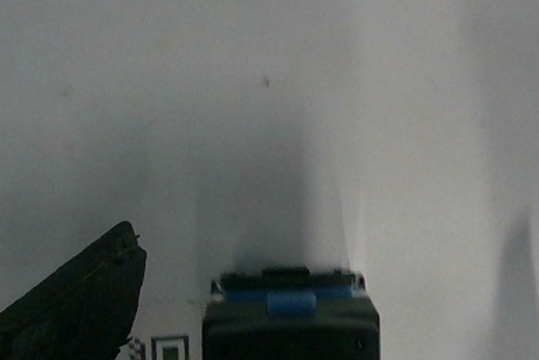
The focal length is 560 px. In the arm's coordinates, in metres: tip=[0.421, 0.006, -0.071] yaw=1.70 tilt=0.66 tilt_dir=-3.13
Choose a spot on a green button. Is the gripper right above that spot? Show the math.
Green button: at (291, 359)
Going straight down, the gripper lands at: (353, 232)
Error right in the image ~ -0.014 m
Error up in the image ~ -0.018 m
Image right, in the arm's axes = (cos(yaw), sin(yaw)) = (cos(1.70), sin(1.70)) = (-0.129, 0.992)
Image up, in the arm's axes = (-sin(yaw), cos(yaw)) = (-0.992, -0.129)
Move = error right * image right + error up * image up = -0.014 * (-0.129, 0.992) + (-0.018) * (-0.992, -0.129) = (0.020, -0.012) m
Goal = tip + move = (0.421, 0.006) + (0.020, -0.012) = (0.441, -0.006) m
Length of the move = sqrt(0.020**2 + (-0.012)**2) = 0.023 m
Lined up (within 0.02 m)? 0.023 >= 0.02, so no
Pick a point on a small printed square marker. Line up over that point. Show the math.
Small printed square marker: at (167, 359)
Going straight down, the gripper lands at: (353, 232)
Error right in the image ~ -0.039 m
Error up in the image ~ -0.026 m
Image right, in the arm's axes = (cos(yaw), sin(yaw)) = (cos(1.70), sin(1.70)) = (-0.129, 0.992)
Image up, in the arm's axes = (-sin(yaw), cos(yaw)) = (-0.992, -0.129)
Move = error right * image right + error up * image up = -0.039 * (-0.129, 0.992) + (-0.026) * (-0.992, -0.129) = (0.031, -0.035) m
Goal = tip + move = (0.421, 0.006) + (0.031, -0.035) = (0.452, -0.029) m
Length of the move = sqrt(0.031**2 + (-0.035)**2) = 0.047 m
Lined up to begin with (within 0.02 m)? 0.047 >= 0.02, so no
